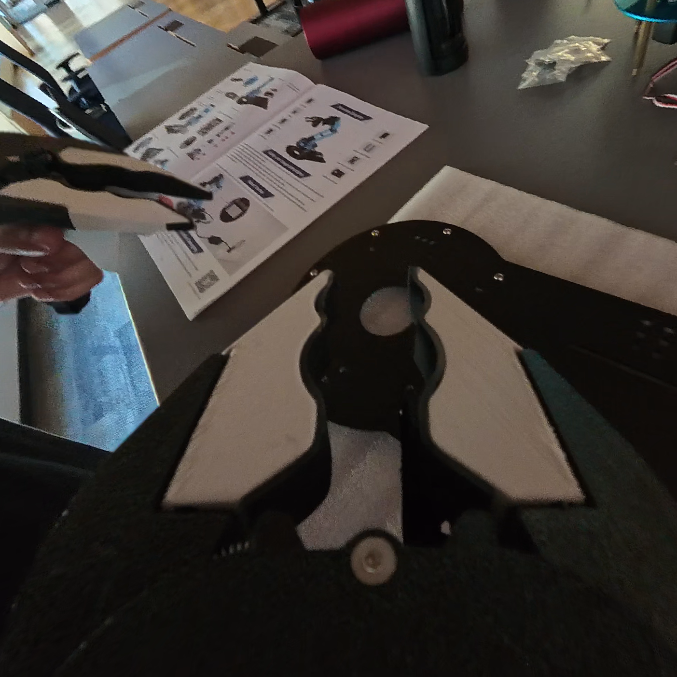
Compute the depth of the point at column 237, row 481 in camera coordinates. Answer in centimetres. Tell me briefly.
Looks like 6.9 cm.

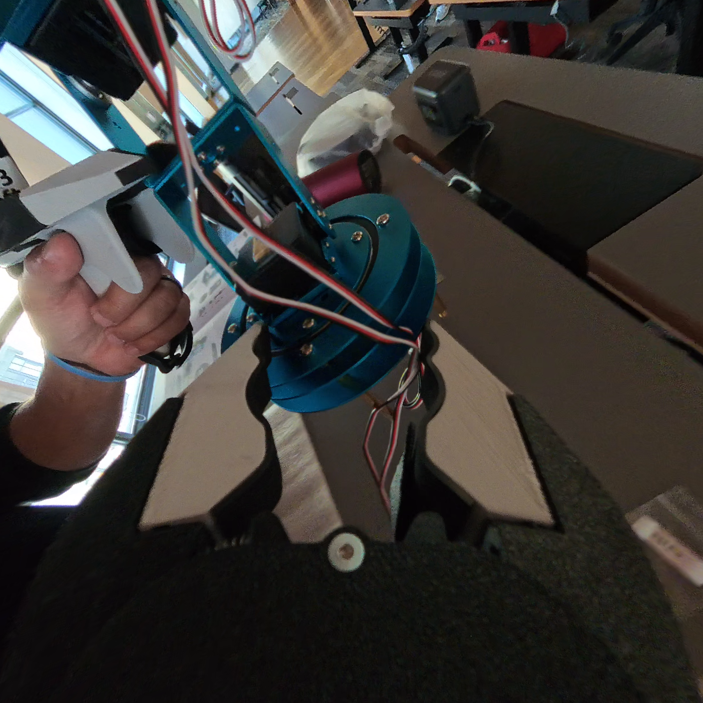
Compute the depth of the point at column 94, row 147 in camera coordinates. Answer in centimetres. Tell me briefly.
Looks like 371.9 cm.

